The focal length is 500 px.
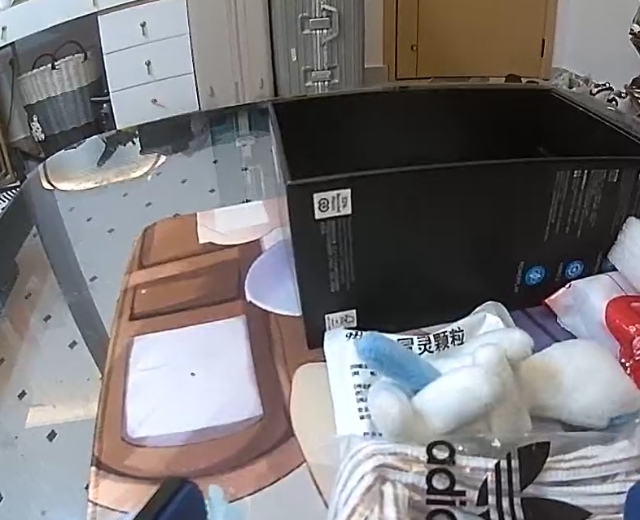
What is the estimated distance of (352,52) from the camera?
1818 millimetres

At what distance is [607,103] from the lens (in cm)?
177.3

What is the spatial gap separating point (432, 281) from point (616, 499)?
11.1cm

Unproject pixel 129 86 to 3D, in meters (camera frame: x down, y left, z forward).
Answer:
(-0.684, 0.761, 1.778)

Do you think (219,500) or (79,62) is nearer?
(219,500)

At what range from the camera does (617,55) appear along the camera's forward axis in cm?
190.8

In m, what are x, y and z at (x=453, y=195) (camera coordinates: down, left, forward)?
(-0.024, -0.048, 0.177)

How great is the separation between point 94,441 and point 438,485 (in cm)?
13.4

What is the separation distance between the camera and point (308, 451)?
16.2 cm

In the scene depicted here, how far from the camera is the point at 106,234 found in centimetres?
33.6

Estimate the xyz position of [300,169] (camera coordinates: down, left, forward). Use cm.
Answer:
(-5.0, 1.1, 27.5)

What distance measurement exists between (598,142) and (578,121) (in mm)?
22

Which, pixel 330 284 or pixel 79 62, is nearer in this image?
pixel 330 284

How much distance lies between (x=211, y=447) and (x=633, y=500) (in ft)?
0.45

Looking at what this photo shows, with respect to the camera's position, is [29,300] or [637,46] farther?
[637,46]

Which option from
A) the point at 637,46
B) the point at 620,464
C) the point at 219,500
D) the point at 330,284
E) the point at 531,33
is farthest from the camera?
the point at 531,33

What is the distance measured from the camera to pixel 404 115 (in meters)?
0.27

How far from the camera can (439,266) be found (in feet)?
0.63

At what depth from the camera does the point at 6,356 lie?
0.761 feet

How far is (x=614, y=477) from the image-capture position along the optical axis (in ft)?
0.37

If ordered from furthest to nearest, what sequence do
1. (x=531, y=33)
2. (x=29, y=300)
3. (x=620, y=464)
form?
(x=531, y=33) → (x=29, y=300) → (x=620, y=464)

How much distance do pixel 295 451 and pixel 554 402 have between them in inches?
3.47

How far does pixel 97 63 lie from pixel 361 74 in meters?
1.07
